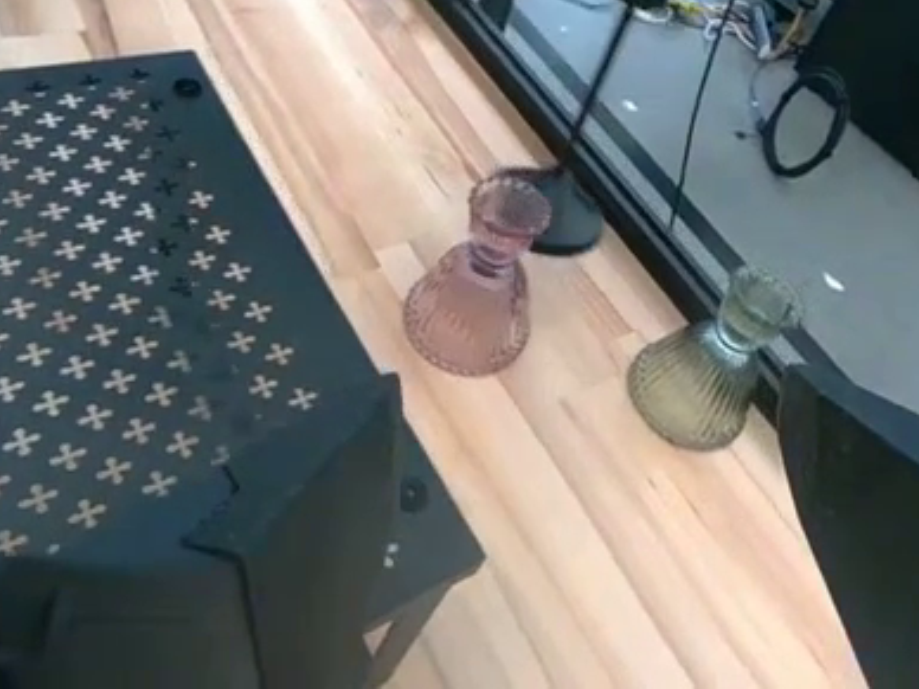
Which way is the pinkish holder at (465, 292), left or right of the gripper jaws? Answer: Left
The pinkish holder at (465, 292) — how far ahead of the fingertips along the approach axis? I need it in inches. Answer: Around 10.4 inches
